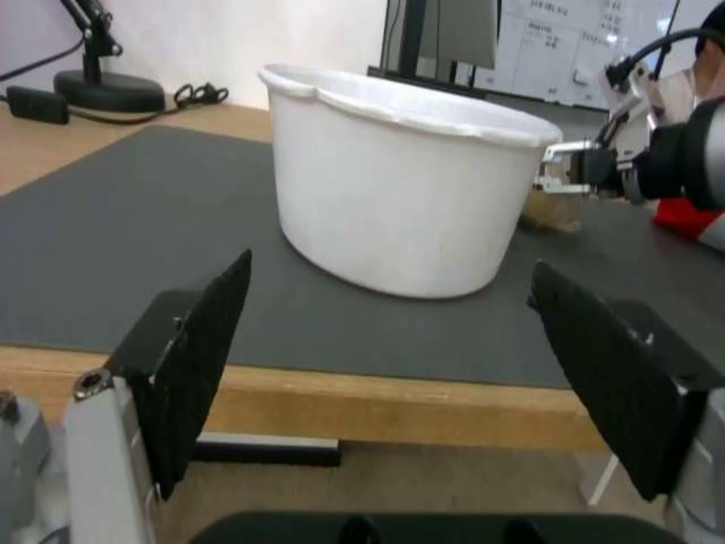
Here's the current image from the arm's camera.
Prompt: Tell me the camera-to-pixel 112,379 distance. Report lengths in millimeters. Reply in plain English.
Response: The camera is 76 millimetres from pixel 112,379.

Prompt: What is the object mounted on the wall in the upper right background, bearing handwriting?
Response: A whiteboard

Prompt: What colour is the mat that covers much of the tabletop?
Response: The mat is dark grey.

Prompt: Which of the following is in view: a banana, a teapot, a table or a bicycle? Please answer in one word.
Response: Table

